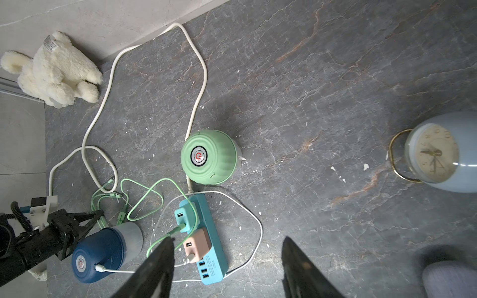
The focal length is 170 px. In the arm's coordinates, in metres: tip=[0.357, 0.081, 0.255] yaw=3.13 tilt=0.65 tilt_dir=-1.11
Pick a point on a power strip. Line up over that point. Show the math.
Power strip: at (212, 266)
Where the gripper would land: (271, 191)
Gap right in the image: about -0.109 m
Gap up in the image: about -0.132 m
Image right, in the arm's axes = (cos(yaw), sin(yaw)) = (cos(3.13), sin(3.13)) = (-1.000, 0.012)
Image up, in the arm's axes = (-sin(yaw), cos(yaw)) = (-0.012, -1.000)
Move = gap right * image right + gap up * image up = -0.109 * (-1.000, 0.012) + (-0.132) * (-0.012, -1.000) = (0.111, 0.131) m
New position = tip + move = (0.357, 0.081) + (0.111, 0.131) = (0.468, 0.212) m
Length of the move = sqrt(0.111^2 + 0.131^2) = 0.172 m
Lined up before moving (within 0.02 m)? 0.172 >= 0.02, so no
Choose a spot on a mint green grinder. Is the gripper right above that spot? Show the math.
Mint green grinder: at (211, 153)
Where the gripper would land: (271, 191)
Gap right in the image: about -0.075 m
Gap up in the image: about 0.061 m
Image right, in the arm's axes = (cos(yaw), sin(yaw)) = (cos(3.13), sin(3.13)) = (-1.000, 0.012)
Image up, in the arm's axes = (-sin(yaw), cos(yaw)) = (-0.012, -1.000)
Move = gap right * image right + gap up * image up = -0.075 * (-1.000, 0.012) + 0.061 * (-0.012, -1.000) = (0.074, -0.062) m
New position = tip + move = (0.357, 0.081) + (0.074, -0.062) = (0.431, 0.019) m
Length of the move = sqrt(0.074^2 + (-0.062)^2) = 0.097 m
Lined up (within 0.02 m)? 0.097 >= 0.02, so no
